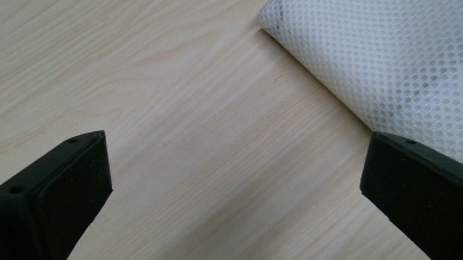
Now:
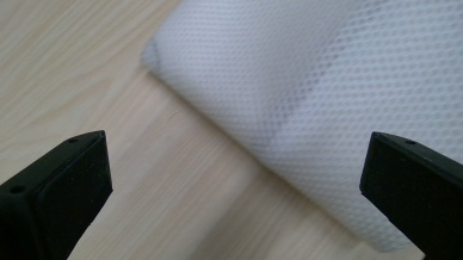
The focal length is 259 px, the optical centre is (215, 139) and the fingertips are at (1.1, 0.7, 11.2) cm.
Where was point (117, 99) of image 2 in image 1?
[225, 52]
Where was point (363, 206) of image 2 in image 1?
out of view
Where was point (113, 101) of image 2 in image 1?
[221, 54]
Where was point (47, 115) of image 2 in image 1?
[153, 57]
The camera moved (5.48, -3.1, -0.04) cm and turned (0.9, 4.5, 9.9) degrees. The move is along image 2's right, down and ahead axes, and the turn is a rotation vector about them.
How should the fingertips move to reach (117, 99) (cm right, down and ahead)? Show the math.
Same point in image 1: (225, 52)
Lens distortion: small
Corrected for the turn = (225, 52) rotated by (-0.9, -4.5, -9.9) degrees = (190, 58)
Parallax in x = 190 - 117 = 73 px
Pixels from centre = 190 - 215 = -25 px
Depth = (focal length * move right - pixels from centre * move ahead) / parallax = (259 * 5.48 - (-25) * (-0.04)) / 73 = (1419.32 - 1) / 73 = 1418.32 / 73 = 19.4 cm
Right of the camera = (x - centre x) * depth / focal length = (117 - 215) * 19.4 / 259 = -7.3 cm
Down from the camera = (y - centre y) * depth / focal length = (99 - 139) * 19.4 / 259 = -3.0 cm
Offset = (right, down, depth) - fingertips = (-7.3, -3.0, 19.4) - (1.1, 0.7, 11.2) = (-8.4, -3.7, 8.2) cm
Is that point where the fingertips would close? no
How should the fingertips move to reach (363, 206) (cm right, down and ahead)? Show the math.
Same point in image 1: out of view, so can't triangulate
Depth ≈ 15.8 cm
Right of the camera = (x - centre x) * depth / focal length = (363 - 215) * 15.8 / 259 = 9.0 cm
Down from the camera = (y - centre y) * depth / focal length = (206 - 139) * 15.8 / 259 = 4.1 cm
Offset = (right, down, depth) - fingertips = (9.0, 4.1, 15.8) - (1.1, 0.7, 11.2) = (7.9, 3.4, 4.6) cm
Is that point where the fingertips would close? no
